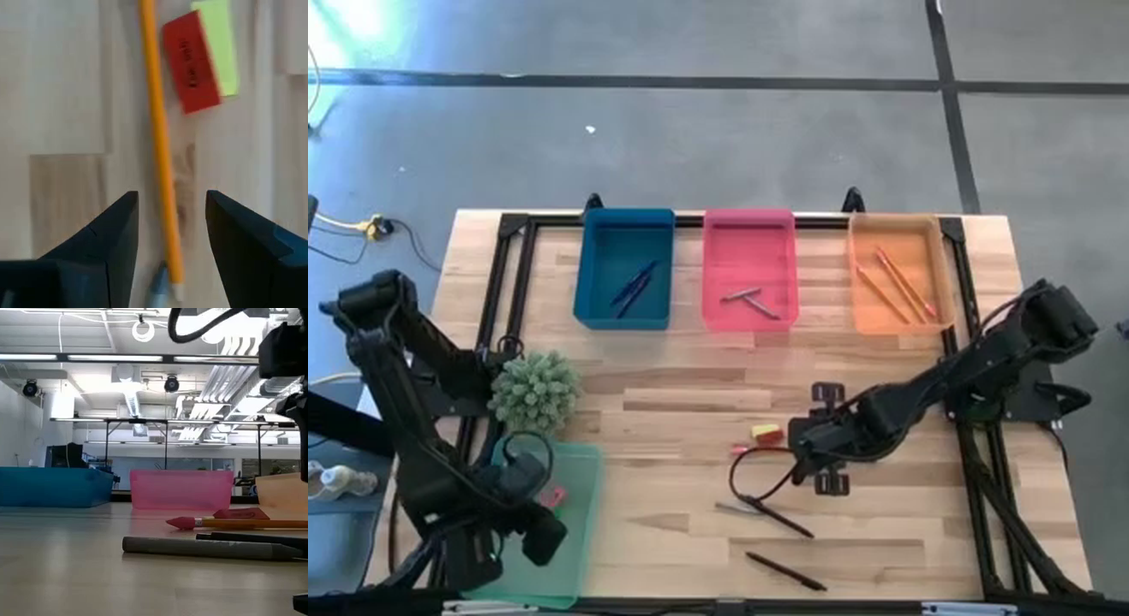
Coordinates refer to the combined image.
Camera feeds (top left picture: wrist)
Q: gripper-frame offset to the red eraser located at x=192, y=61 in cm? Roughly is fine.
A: right 1, up 5, forward 5
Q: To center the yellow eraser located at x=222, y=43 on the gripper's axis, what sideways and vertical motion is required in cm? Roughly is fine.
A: right 3, up 6
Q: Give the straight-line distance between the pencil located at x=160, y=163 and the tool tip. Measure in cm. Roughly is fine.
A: 4
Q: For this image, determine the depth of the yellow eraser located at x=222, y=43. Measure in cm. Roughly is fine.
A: 15
